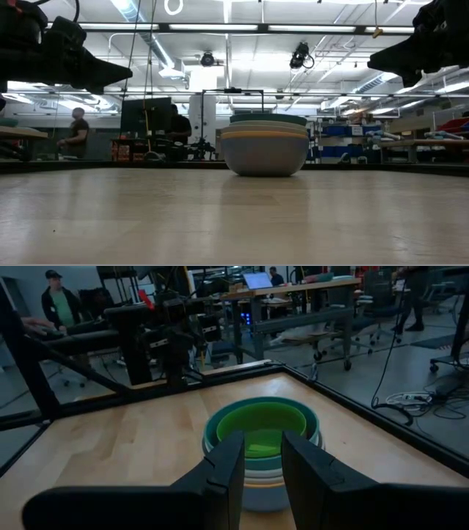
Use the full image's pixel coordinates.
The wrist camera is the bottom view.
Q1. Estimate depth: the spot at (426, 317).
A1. approximately 409.9 cm

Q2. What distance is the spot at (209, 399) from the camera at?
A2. approximately 69.0 cm

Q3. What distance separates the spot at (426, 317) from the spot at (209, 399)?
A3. approximately 504.6 cm

